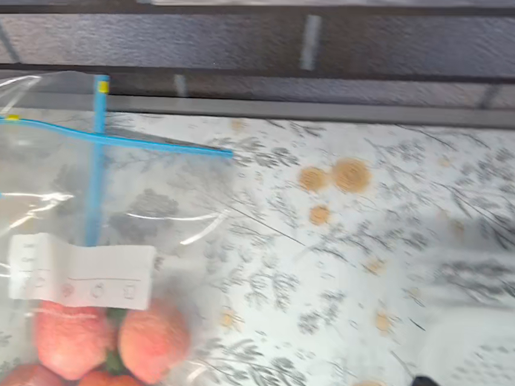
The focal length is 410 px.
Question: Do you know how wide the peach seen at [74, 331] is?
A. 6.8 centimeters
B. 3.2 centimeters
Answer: A.

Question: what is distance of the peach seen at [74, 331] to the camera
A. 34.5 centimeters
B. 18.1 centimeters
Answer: A.

